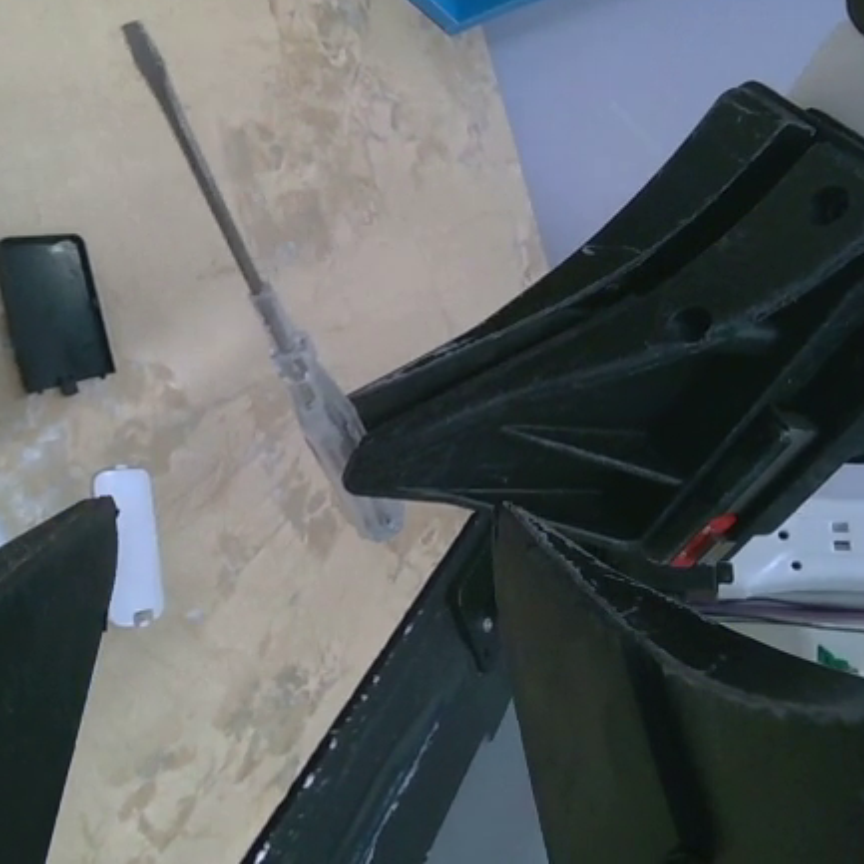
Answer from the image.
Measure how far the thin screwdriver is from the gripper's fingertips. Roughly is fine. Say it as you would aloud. Three centimetres.
